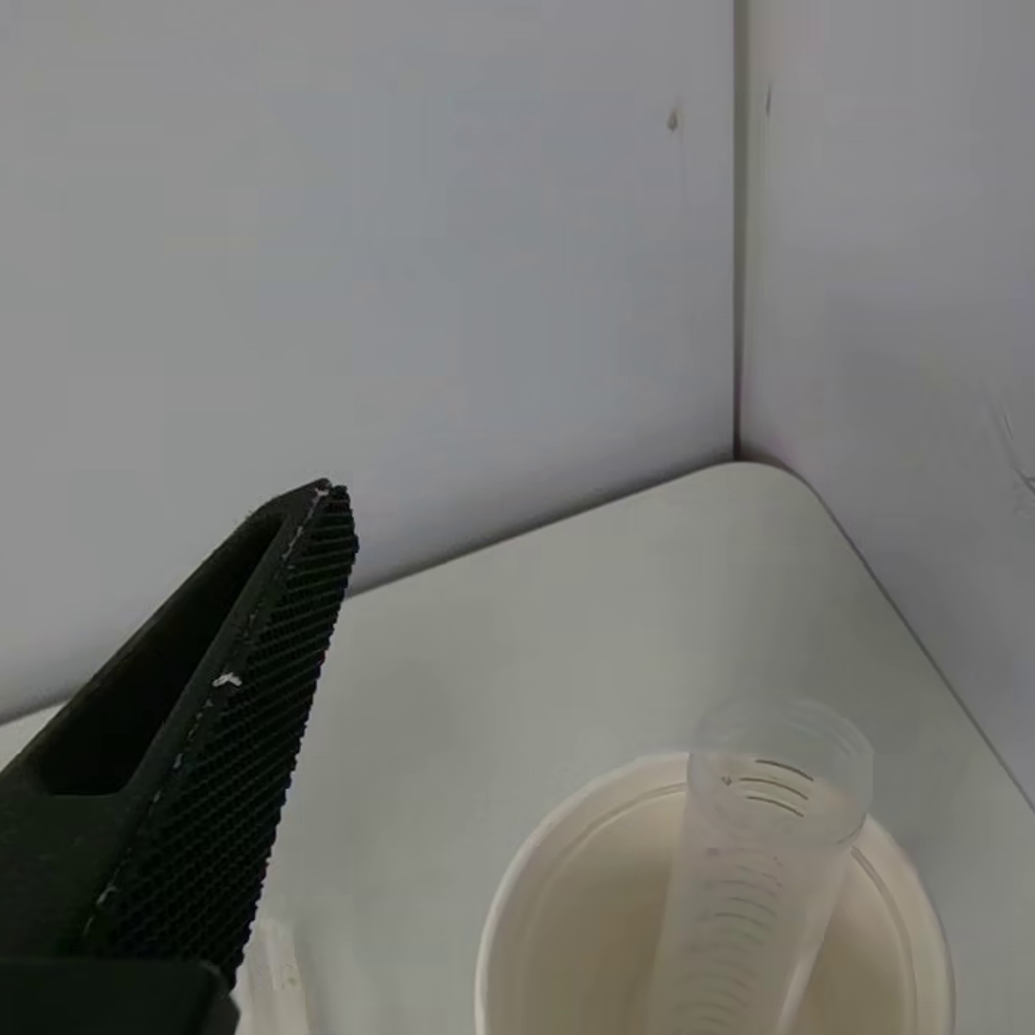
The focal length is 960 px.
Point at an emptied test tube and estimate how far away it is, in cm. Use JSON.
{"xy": [789, 826], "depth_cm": 17.3}
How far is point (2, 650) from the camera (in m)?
0.291
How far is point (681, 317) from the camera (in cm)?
30.9
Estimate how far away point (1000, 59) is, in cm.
16.7
